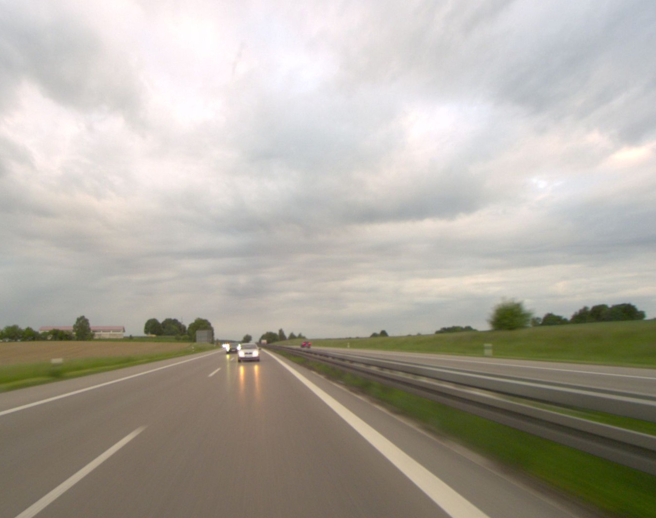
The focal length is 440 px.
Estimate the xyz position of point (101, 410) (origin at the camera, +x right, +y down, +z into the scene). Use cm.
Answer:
(-574, 373, 987)

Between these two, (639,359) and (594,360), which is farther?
(594,360)

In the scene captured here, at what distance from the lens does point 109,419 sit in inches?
341

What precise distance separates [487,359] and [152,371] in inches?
924

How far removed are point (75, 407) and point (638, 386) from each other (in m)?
18.1

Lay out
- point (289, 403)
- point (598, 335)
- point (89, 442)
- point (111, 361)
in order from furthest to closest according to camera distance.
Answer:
point (598, 335)
point (111, 361)
point (289, 403)
point (89, 442)

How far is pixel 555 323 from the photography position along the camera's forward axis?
49.4 m

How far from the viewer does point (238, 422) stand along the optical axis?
833cm

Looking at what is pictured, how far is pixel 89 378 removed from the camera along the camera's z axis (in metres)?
19.7

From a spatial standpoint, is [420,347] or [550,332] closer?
[550,332]

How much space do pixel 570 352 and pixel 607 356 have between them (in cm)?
360

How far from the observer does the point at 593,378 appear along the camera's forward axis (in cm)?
1882

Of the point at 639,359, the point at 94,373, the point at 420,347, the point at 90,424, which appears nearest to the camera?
the point at 90,424

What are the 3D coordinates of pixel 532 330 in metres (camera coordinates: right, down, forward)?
(19.69, 7.41, 46.88)

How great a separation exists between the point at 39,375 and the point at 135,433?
17.0 metres

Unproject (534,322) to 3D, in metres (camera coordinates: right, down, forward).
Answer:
(23.29, 7.80, 55.01)

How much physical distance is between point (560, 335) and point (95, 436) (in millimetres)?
40688

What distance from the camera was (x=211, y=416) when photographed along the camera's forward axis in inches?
354

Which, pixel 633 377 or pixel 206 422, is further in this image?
pixel 633 377

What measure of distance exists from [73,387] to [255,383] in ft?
24.2

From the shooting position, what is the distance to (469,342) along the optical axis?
170ft

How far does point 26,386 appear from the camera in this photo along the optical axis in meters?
15.2

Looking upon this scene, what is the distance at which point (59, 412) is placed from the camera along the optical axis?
952 centimetres
